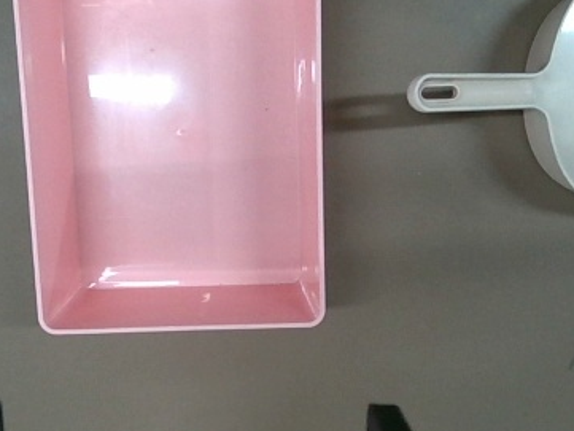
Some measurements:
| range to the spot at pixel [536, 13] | 24 inches |
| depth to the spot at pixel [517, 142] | 24 inches |
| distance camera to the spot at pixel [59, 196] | 21 inches |
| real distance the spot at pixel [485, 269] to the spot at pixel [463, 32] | 9 inches |
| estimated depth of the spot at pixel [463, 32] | 23 inches |
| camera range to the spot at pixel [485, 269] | 25 inches |
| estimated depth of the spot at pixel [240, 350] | 24 inches |
